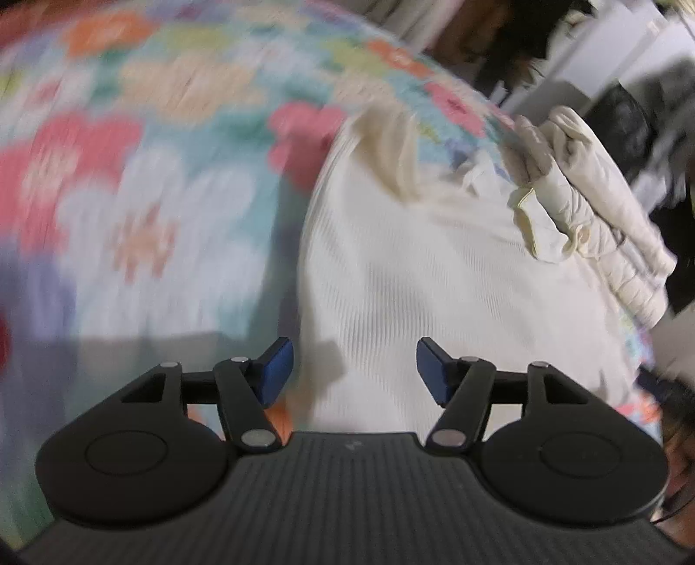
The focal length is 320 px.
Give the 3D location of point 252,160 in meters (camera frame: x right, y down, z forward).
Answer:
(-0.085, -0.098, 0.260)

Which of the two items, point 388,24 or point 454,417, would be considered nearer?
point 454,417

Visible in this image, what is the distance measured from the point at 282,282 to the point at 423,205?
16.8cm

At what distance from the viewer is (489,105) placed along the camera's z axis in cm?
71.6

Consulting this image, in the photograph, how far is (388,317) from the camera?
234mm

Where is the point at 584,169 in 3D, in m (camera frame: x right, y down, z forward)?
(0.398, -0.179, 0.431)

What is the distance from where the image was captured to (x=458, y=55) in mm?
894

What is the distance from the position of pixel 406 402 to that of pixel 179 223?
199mm

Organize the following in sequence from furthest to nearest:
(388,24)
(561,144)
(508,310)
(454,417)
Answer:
(388,24)
(561,144)
(508,310)
(454,417)

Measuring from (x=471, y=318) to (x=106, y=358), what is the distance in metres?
0.280

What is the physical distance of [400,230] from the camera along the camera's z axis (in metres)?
0.284

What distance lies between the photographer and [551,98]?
1.107 m

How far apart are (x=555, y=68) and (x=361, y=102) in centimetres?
125.8

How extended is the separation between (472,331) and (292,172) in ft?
0.689

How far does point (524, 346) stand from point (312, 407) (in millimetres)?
231

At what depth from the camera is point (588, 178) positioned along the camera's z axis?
1.429 ft

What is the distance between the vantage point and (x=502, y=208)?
0.387m

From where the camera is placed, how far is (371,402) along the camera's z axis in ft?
0.637

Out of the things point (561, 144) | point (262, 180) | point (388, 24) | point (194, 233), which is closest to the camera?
point (194, 233)

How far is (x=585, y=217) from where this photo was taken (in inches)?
18.36

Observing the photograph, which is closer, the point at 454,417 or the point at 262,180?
the point at 454,417

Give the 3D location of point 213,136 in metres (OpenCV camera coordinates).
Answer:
(-0.123, -0.122, 0.254)
